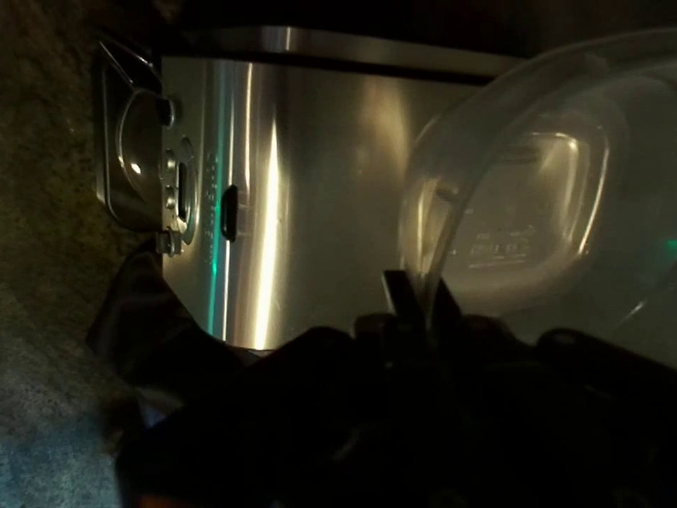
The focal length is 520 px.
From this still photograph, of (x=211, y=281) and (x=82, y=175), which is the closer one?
(x=211, y=281)

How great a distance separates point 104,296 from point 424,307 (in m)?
0.521

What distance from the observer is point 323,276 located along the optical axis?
0.288 m

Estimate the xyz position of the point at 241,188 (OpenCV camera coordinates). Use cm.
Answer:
(-5.1, -3.5, 27.0)

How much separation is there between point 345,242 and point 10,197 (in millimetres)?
394

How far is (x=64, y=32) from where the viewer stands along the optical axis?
0.484m

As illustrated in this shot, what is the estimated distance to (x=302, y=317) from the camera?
292mm

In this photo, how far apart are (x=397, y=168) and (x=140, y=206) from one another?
32.2 centimetres

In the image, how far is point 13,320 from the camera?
534mm

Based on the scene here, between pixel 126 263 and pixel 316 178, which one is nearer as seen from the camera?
pixel 316 178

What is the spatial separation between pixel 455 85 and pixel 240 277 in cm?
16.1

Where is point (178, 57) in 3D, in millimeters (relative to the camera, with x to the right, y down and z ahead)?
(-97, -119, 310)

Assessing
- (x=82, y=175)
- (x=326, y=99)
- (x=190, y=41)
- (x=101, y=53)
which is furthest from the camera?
(x=82, y=175)

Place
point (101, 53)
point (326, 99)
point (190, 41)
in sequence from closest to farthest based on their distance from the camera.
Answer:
point (326, 99) < point (190, 41) < point (101, 53)

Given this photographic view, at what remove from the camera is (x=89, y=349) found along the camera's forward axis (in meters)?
0.587

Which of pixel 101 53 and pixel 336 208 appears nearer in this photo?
pixel 336 208

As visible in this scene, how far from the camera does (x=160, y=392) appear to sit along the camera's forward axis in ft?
1.856

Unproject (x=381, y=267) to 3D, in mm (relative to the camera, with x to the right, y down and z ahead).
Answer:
(25, 8, 299)

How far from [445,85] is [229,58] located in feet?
0.391

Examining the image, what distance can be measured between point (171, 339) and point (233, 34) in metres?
0.375

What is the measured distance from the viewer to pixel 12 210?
503 millimetres

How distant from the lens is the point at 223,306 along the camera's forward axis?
0.292 meters

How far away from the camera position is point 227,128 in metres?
0.269
